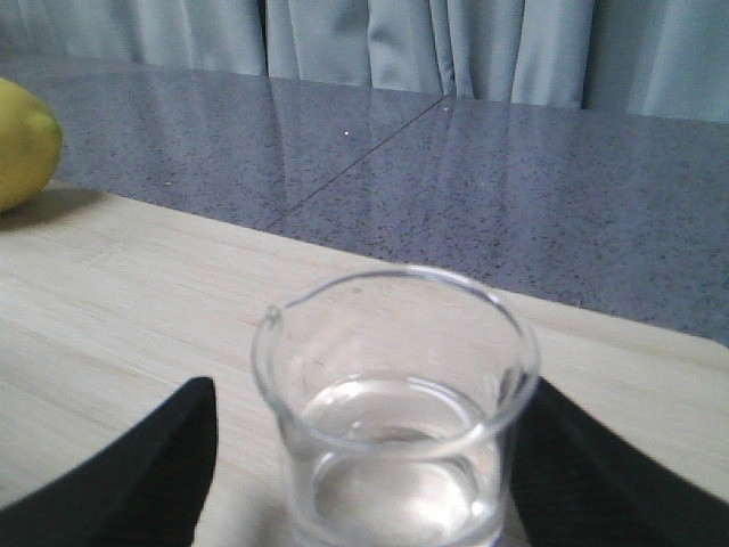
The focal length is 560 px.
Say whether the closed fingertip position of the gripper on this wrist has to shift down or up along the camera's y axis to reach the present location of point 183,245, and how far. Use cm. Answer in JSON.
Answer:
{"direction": "up", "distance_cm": 3.9}

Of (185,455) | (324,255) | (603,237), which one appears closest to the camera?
(185,455)

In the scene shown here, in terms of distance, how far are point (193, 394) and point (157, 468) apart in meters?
0.022

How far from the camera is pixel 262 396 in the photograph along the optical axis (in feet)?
0.530

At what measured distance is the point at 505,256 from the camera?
0.877ft

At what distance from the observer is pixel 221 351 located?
18.3 cm

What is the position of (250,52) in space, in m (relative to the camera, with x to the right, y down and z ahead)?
(-0.129, -0.227, 0.610)

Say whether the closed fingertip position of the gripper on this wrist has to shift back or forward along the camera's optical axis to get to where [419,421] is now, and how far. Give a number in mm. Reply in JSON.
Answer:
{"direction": "forward", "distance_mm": 35}

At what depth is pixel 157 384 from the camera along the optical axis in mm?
170

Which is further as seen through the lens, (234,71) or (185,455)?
(234,71)

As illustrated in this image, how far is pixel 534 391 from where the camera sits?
0.342 ft

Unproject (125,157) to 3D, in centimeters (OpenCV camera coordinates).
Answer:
(-16.9, -7.2, 39.0)

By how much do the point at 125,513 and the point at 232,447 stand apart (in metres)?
0.083

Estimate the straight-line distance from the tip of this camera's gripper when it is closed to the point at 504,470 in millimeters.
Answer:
29

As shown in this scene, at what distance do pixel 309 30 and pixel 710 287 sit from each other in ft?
1.470

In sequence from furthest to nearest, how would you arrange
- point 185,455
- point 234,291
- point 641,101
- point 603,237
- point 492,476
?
point 641,101, point 603,237, point 234,291, point 492,476, point 185,455

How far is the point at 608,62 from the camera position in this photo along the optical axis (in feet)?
1.548

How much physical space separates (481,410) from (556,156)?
0.272 meters

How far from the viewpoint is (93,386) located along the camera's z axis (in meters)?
0.169

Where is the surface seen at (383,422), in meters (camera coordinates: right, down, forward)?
(0.004, 0.044, 0.152)

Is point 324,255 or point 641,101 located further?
point 641,101

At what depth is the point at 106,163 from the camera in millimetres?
381

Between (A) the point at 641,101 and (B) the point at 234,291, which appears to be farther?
(A) the point at 641,101

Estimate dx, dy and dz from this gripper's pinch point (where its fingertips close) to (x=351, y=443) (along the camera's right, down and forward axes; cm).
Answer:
(-0.5, 1.3, 1.9)

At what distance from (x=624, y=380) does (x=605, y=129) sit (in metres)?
0.319

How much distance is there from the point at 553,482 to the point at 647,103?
17.89 inches

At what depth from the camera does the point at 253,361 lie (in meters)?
0.171
